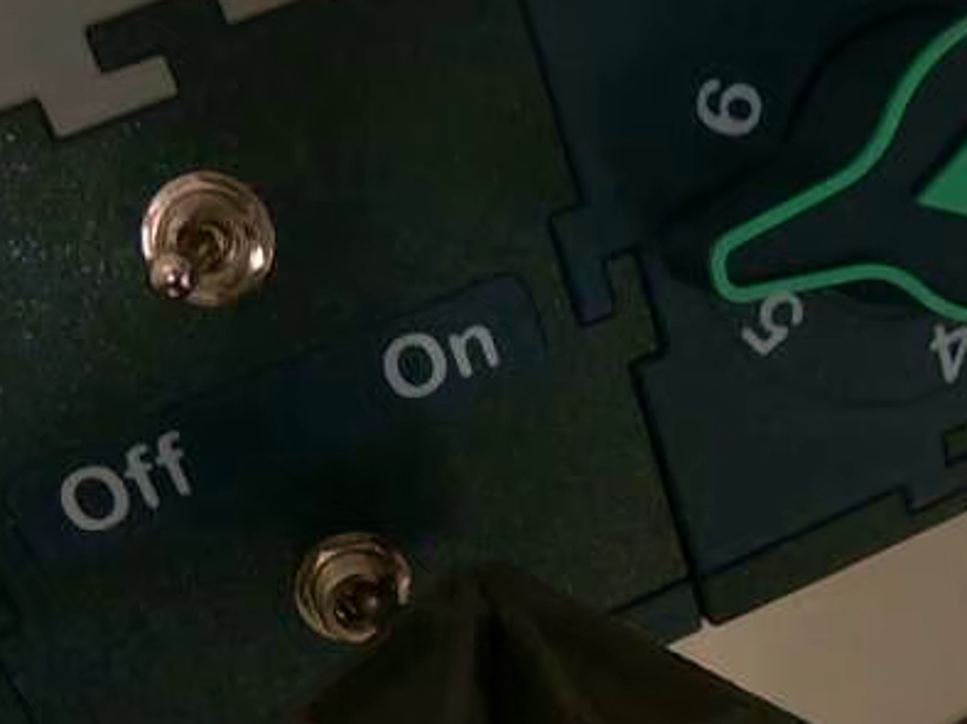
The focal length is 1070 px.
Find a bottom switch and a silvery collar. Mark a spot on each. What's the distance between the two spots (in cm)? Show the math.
Bottom switch: at (352, 587), depth ≈ 15.5 cm
Silvery collar: at (204, 241), depth ≈ 13.9 cm
Gap across the image ≈ 5.1 cm
Depth gap = 15.5 − 13.9 = 1.6 cm
Total distance = √(gap across the image² + depth gap²) = √(5.1² + 1.6²) = 5.3 cm
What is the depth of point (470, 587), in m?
0.13
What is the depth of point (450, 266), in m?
0.15
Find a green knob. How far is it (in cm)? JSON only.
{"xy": [946, 197], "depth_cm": 13.8}
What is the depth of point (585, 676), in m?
0.10
